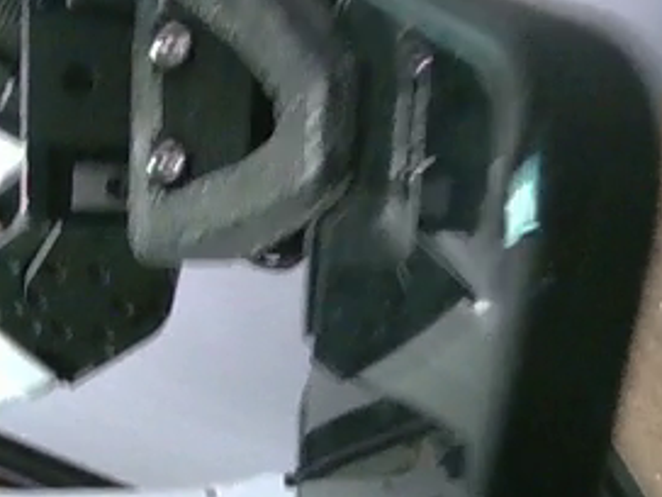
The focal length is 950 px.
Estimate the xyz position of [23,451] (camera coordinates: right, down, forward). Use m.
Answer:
(-0.246, 0.162, 0.755)

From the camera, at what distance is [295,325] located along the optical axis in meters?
0.737

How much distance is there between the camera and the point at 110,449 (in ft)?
2.542

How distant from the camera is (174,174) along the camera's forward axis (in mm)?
172

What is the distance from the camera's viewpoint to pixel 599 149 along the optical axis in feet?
0.229

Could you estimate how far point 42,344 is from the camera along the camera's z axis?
318 millimetres

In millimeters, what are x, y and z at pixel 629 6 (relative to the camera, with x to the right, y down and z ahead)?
(206, -168, 656)

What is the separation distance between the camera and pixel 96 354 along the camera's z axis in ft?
1.035

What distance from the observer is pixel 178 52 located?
16.6 centimetres

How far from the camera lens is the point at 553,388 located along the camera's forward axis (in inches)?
2.77

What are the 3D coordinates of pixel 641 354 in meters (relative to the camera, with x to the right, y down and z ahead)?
(0.169, 0.058, 0.521)

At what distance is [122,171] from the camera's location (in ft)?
0.664

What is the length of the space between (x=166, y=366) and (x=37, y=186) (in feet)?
1.831
